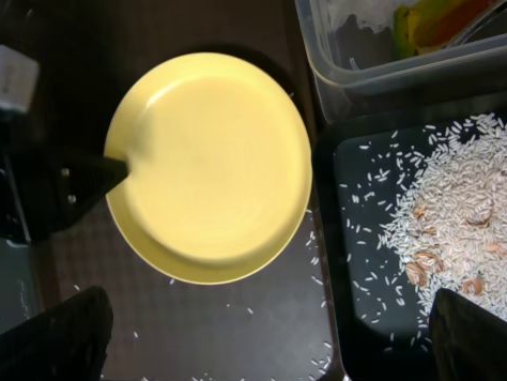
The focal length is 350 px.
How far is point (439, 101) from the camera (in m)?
0.239
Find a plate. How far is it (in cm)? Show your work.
Pixel: (209, 135)
Edge pixels: (200, 53), (216, 283)
Span in the image = √((216 - 200)² + (283 - 53)²) = 231 px
Physical span ≈ 18.9 cm
Distance = focal length × physical span / span in the image = 350 × 18.9 / 231 = 28.6 cm
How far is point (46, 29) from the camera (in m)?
0.335
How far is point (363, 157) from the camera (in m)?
0.261
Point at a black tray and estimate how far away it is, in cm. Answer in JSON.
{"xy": [344, 164], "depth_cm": 26.5}
